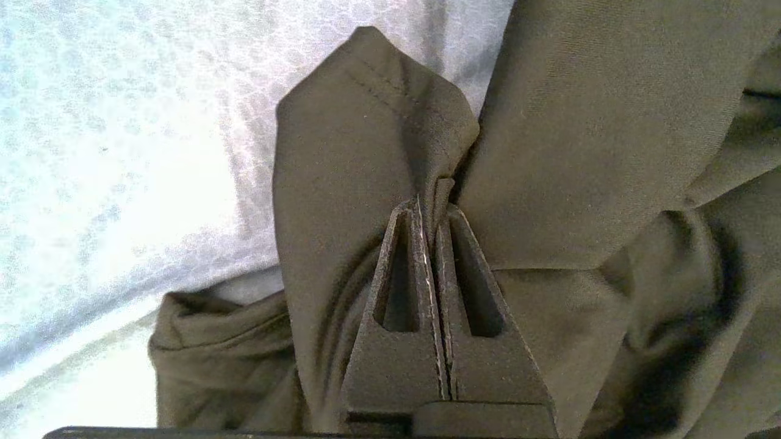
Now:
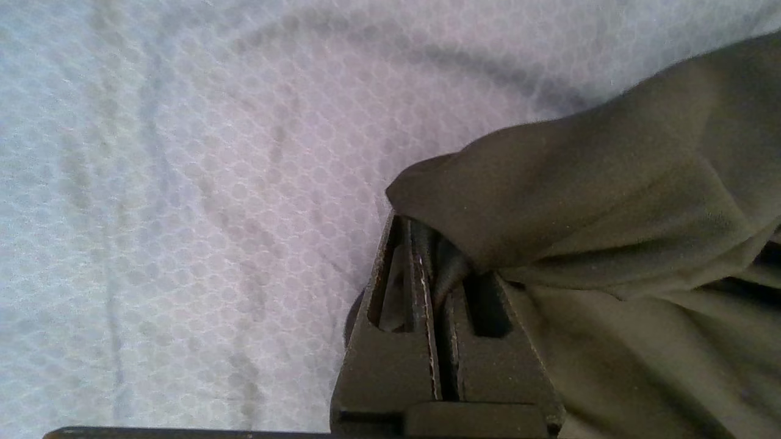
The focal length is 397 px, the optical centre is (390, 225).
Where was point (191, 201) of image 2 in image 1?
out of view
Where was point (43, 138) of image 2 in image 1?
out of view
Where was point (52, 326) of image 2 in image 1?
out of view
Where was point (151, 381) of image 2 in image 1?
out of view
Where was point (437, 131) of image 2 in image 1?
out of view
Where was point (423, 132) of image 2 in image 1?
out of view
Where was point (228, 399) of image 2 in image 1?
out of view
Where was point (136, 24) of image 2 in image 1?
out of view
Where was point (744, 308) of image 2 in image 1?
out of view
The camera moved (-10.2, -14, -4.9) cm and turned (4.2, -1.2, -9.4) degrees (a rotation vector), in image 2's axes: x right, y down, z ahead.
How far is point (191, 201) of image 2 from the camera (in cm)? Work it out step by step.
Match in image 1: out of view, so can't triangulate
Depth ≈ 16.8 cm
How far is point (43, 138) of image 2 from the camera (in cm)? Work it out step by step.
Match in image 1: out of view, so can't triangulate
Depth ≈ 15.9 cm
